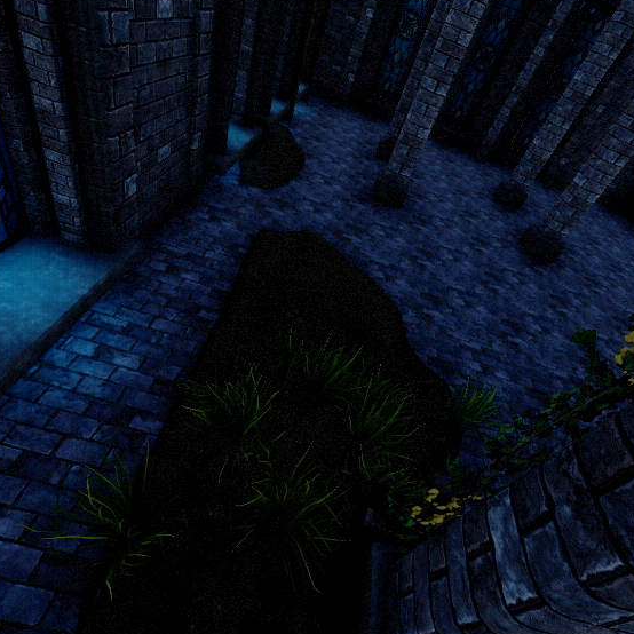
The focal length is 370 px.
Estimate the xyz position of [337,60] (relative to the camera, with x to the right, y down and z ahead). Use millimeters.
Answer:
(763, -9436, 13292)

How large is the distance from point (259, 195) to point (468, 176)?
27.6 ft

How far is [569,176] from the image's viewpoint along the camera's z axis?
14.5 metres

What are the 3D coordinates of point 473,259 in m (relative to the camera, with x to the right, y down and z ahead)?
(3.33, -1.23, 7.60)

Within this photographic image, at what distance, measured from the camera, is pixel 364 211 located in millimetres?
7781

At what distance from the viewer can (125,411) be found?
3.35 metres

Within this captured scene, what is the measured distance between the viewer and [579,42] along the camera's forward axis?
39.8ft

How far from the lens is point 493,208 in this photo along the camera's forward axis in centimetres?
1041

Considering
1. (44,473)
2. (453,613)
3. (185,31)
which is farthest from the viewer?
(185,31)

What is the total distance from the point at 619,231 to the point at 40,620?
55.9ft

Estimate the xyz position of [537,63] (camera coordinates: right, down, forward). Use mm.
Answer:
(7702, -8848, 12293)

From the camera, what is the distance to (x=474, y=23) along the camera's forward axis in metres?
6.12

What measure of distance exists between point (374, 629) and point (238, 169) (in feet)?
24.4

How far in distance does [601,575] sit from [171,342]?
383cm

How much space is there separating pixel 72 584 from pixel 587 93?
12914 mm

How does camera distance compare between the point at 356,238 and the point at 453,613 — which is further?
the point at 356,238

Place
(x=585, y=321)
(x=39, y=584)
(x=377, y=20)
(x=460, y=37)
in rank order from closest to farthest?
1. (x=39, y=584)
2. (x=460, y=37)
3. (x=585, y=321)
4. (x=377, y=20)

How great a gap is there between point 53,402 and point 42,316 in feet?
2.45

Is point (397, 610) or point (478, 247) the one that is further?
point (478, 247)

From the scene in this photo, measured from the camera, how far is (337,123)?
12153mm

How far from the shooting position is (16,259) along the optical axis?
3.36 meters

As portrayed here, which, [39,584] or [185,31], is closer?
[39,584]

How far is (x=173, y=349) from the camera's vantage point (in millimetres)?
3959
